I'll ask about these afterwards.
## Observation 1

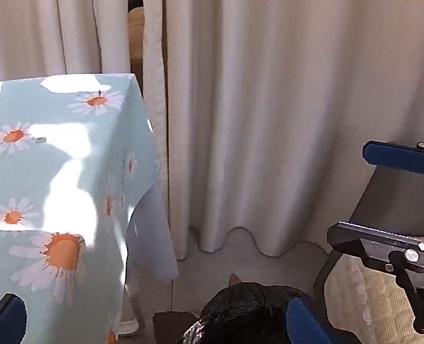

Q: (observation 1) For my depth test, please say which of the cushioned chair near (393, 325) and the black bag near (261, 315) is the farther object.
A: the cushioned chair
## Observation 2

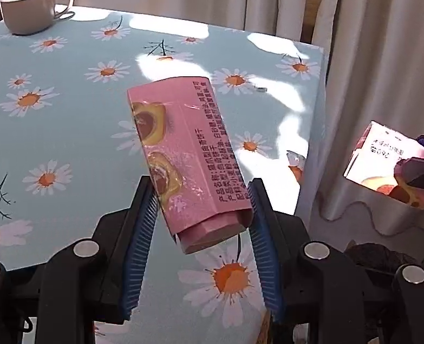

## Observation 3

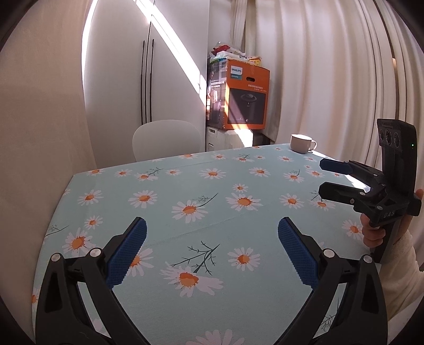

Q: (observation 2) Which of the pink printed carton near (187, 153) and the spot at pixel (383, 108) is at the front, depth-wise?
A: the pink printed carton near (187, 153)
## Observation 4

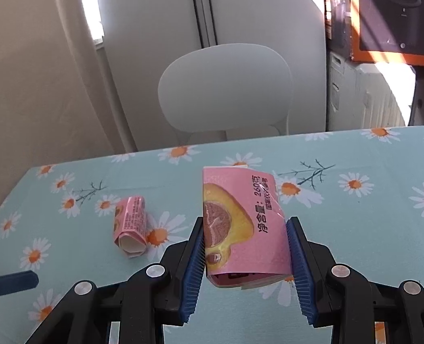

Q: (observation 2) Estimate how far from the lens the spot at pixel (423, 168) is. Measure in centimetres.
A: about 16.7cm
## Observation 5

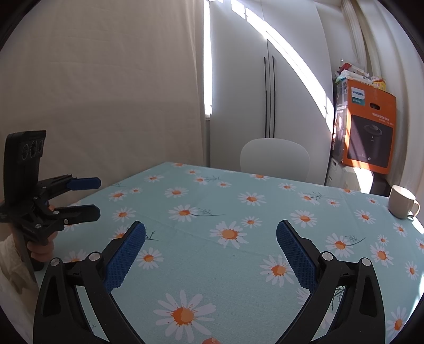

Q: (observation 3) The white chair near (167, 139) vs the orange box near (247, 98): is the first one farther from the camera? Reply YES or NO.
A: NO
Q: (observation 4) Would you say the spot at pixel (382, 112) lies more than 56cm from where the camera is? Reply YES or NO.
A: YES
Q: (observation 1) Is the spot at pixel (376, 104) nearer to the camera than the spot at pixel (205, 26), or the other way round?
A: the spot at pixel (205, 26)
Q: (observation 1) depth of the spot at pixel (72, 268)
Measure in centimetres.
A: about 16.9cm
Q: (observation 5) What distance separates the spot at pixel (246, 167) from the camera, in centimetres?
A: about 90.4cm
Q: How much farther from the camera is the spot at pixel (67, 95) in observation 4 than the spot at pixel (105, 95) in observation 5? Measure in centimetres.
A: 23.1cm
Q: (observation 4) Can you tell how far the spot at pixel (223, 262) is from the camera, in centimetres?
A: about 10.0cm
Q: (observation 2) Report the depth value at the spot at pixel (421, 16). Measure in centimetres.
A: about 64.6cm
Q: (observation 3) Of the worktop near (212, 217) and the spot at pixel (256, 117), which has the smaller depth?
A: the worktop near (212, 217)
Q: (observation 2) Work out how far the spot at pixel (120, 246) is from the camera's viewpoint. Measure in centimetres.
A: about 8.4cm
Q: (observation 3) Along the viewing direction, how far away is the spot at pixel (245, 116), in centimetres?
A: about 119.3cm
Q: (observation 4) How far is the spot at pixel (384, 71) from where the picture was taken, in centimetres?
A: about 64.4cm
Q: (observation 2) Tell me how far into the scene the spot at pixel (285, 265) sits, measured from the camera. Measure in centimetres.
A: about 8.2cm
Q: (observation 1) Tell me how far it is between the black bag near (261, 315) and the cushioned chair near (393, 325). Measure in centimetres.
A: about 32.5cm
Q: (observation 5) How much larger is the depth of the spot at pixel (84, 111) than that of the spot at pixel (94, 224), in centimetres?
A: about 6.3cm
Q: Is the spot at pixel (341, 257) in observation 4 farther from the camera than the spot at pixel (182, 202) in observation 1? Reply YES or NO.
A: NO
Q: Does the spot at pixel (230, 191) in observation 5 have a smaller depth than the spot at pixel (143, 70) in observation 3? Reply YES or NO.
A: YES
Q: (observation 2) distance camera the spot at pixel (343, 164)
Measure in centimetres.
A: about 98.6cm
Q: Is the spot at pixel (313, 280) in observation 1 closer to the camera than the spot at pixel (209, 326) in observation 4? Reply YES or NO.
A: NO
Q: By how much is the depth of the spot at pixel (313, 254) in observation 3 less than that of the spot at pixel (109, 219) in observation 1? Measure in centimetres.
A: 20.9cm
